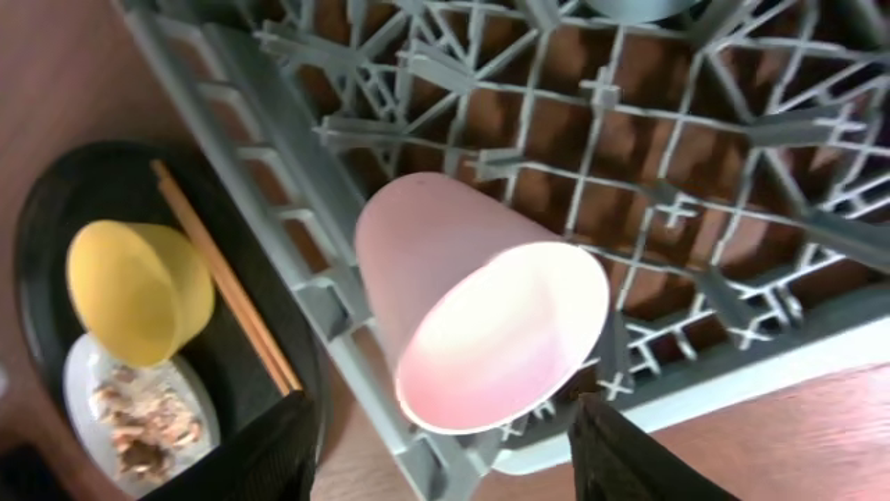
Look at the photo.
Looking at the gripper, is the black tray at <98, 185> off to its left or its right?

left

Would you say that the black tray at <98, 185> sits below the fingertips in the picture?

no

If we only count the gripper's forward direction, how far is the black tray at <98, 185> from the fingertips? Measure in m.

0.308

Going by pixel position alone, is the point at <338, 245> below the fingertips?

no

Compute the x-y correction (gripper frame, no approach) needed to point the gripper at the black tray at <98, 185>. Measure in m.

0.305 left / 0.042 down

